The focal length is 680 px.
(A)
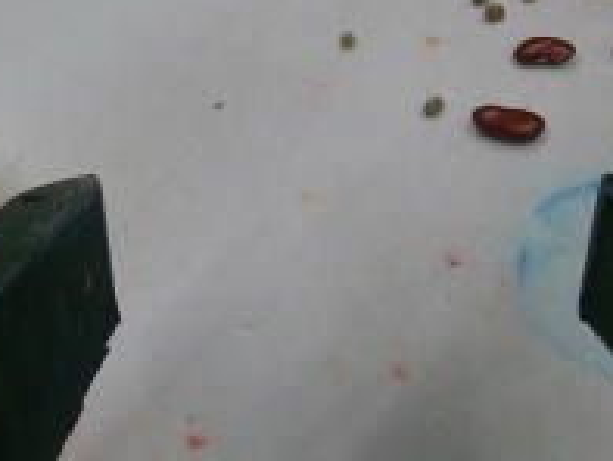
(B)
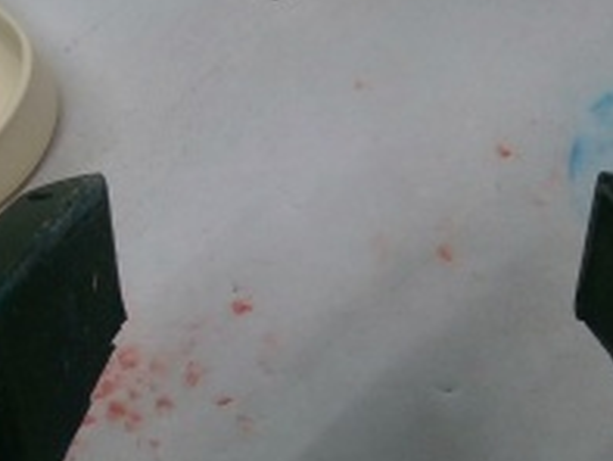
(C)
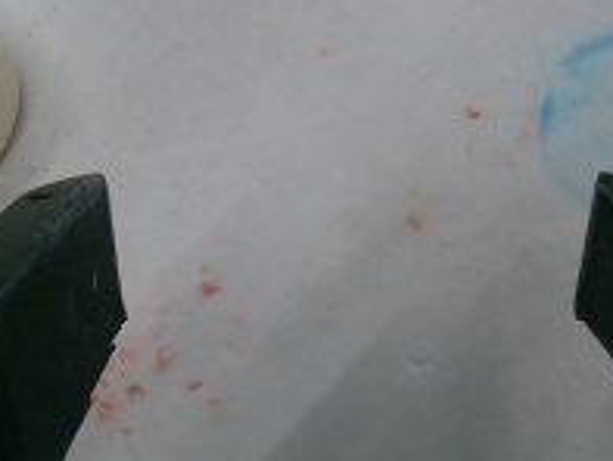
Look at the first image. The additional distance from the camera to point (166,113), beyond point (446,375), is 60 millimeters.
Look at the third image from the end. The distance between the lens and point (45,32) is 234 millimeters.
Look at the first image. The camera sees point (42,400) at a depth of 84 millimeters.
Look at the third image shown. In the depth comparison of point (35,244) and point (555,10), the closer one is point (35,244).
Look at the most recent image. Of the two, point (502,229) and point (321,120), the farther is point (321,120).
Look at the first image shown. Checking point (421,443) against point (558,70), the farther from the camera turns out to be point (558,70).
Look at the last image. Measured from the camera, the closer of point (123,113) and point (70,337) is point (70,337).
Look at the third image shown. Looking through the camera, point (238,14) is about 181 millimeters away.
